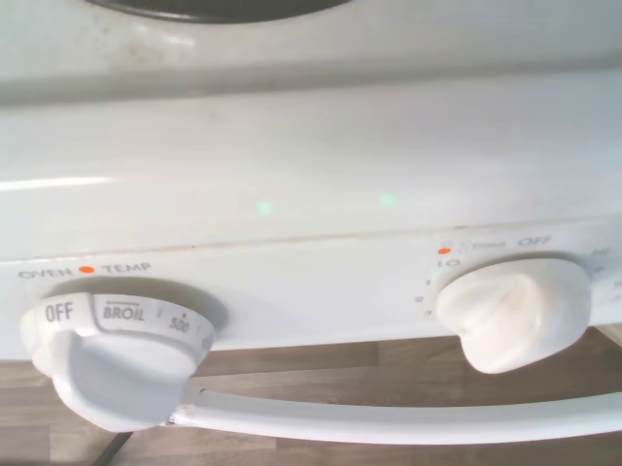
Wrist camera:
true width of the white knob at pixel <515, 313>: 4.7 cm
